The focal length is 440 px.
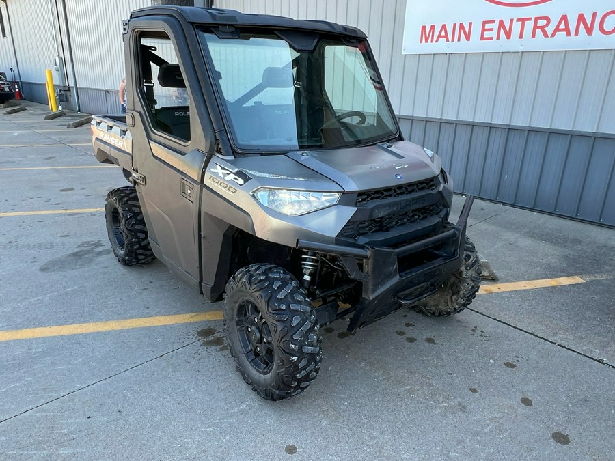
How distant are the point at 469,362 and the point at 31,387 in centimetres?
298

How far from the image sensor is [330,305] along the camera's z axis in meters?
2.84

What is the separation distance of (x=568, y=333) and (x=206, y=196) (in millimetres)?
3033

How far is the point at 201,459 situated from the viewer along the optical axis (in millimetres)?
2355

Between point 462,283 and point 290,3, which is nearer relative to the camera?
point 462,283

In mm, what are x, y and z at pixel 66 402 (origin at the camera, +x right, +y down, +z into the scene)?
(-1492, 1066, 2748)

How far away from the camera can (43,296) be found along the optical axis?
13.2 ft

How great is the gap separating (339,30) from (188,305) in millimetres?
2595

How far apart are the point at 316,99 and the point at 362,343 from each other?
1.87 meters

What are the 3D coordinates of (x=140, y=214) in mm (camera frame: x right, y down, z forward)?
(-1659, -156, 4406)

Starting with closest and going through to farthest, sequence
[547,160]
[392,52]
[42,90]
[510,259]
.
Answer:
[510,259] → [547,160] → [392,52] → [42,90]

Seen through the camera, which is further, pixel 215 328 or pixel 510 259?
pixel 510 259

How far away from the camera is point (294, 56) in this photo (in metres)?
3.07

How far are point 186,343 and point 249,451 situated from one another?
1179 mm

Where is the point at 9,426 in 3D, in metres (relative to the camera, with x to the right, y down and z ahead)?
(-1.71, 1.13, 2.55)

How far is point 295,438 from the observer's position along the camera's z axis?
8.26 ft

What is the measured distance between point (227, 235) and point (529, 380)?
227cm

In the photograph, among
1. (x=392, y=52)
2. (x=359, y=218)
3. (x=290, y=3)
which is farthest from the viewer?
(x=290, y=3)

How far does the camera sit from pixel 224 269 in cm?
302

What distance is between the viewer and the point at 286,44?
3.05 metres

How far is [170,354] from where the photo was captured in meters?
3.25

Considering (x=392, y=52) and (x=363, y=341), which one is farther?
(x=392, y=52)

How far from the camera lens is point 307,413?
271 cm
